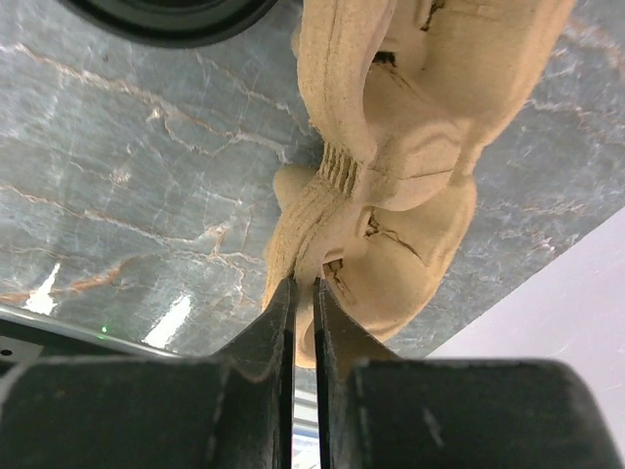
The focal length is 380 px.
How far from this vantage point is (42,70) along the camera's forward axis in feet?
0.514

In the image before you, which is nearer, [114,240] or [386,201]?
[386,201]

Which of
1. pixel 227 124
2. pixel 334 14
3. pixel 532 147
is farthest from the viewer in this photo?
pixel 532 147

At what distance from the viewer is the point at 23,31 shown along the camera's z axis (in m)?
0.147

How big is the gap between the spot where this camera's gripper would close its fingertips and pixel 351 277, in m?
0.051

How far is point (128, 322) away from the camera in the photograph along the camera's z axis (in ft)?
0.832

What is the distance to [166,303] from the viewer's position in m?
0.250

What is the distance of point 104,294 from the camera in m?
0.235

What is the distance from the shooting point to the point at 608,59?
21.1 cm

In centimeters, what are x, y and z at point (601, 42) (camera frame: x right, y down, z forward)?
(15.6, -10.4, 20.4)

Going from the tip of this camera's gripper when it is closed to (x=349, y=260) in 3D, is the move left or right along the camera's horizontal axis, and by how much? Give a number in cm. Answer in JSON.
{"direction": "right", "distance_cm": 2.2}

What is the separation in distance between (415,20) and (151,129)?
127mm

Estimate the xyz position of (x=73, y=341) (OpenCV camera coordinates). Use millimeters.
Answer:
(-156, 70, 248)

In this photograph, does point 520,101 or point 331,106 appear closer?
point 331,106

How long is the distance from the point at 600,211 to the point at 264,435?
1.070 feet

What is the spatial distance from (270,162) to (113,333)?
0.532ft

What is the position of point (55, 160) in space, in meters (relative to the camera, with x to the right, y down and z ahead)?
(-0.121, -0.036, 0.180)

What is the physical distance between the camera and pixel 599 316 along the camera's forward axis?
380 mm

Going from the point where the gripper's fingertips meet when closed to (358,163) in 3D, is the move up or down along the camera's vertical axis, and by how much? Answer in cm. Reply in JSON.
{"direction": "up", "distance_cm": 4.6}

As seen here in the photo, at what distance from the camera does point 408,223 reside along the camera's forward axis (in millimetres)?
186

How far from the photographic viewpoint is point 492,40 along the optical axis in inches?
5.63

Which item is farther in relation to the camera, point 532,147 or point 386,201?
point 532,147

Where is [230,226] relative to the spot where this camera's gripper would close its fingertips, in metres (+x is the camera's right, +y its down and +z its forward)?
(-0.045, -0.026, 0.075)

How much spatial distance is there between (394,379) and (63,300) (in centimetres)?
25.1

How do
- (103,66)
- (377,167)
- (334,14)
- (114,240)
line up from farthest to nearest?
(114,240), (103,66), (377,167), (334,14)

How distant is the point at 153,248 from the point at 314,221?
4.84 inches

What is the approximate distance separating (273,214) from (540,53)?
0.148 metres
